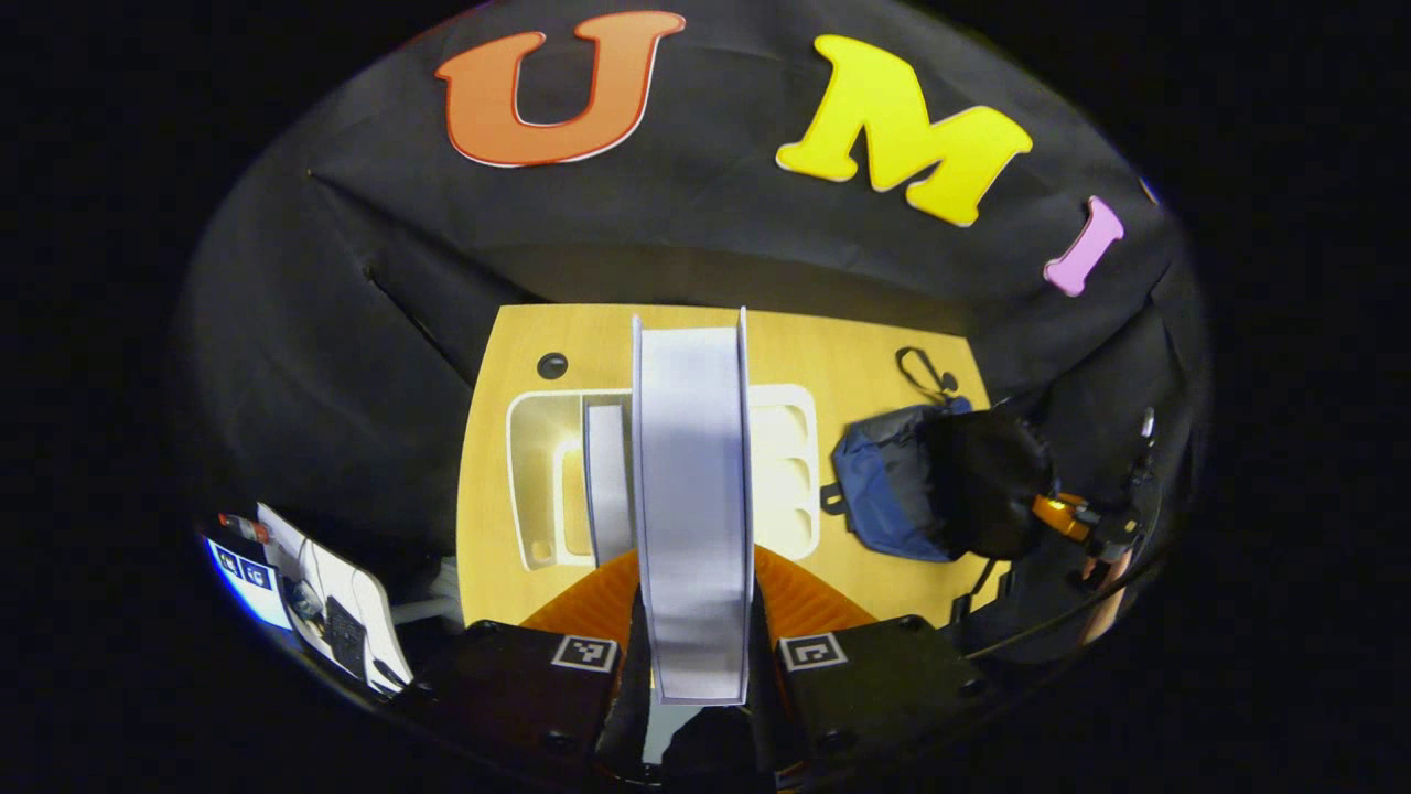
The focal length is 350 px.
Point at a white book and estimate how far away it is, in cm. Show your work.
Location: (688, 360)
Endpoints: (635, 509), (750, 506)
Size in the image = sqrt((750 - 635)^2 + (509 - 506)^2) = 115 px
Physical size ≈ 3.8 cm
Distance = focal length * physical size / size in the image = 350 * 3.8 / 115 = 11.6 cm
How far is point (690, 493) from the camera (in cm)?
11.1
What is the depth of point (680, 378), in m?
0.118
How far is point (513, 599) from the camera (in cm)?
37.2
